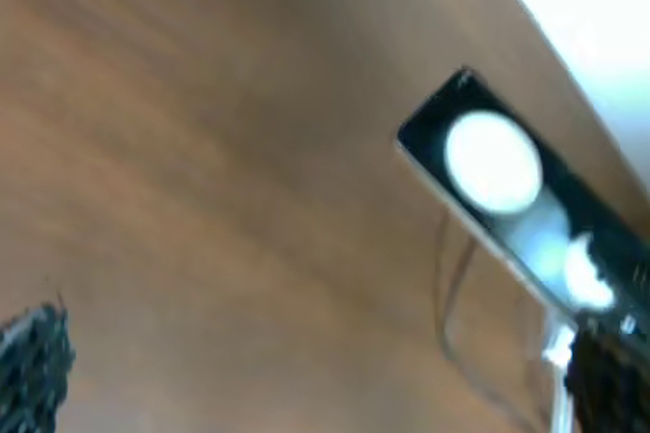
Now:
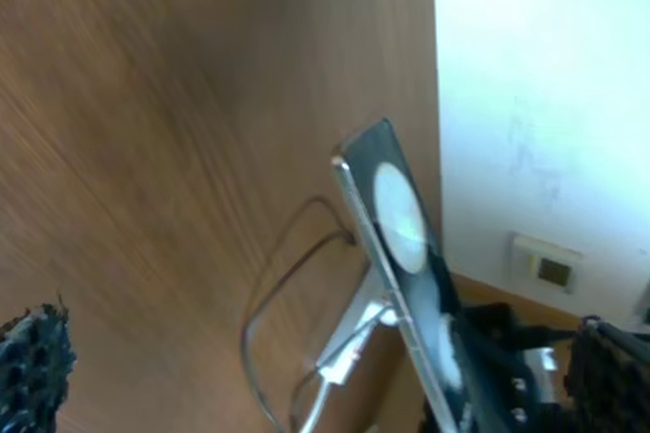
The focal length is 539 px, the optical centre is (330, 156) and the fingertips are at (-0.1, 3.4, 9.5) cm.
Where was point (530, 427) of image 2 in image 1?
out of view
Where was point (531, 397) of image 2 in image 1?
out of view
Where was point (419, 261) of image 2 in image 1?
[528, 197]
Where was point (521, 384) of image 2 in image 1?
out of view
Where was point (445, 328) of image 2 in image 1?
[581, 251]
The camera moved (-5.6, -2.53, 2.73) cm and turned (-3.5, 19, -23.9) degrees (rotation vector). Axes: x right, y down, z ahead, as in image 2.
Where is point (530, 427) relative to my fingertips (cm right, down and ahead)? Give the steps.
Same point in image 1: out of view, so can't triangulate
Depth ≈ 27.9 cm
Right of the camera ≈ 10.4 cm
Down from the camera ≈ 14.2 cm
Offset = (right, down, depth) − fingertips = (10.4, 14.2, 27.9) − (-0.1, 3.4, 9.5) = (10.5, 10.8, 18.4) cm
Between the fingers? no
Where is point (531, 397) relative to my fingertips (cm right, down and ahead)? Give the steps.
Same point in image 1: out of view, so can't triangulate
Depth ≈ 29.7 cm
Right of the camera ≈ 11.2 cm
Down from the camera ≈ 13.4 cm
Offset = (right, down, depth) − fingertips = (11.2, 13.4, 29.7) − (-0.1, 3.4, 9.5) = (11.3, 10.0, 20.2) cm
Between the fingers? no
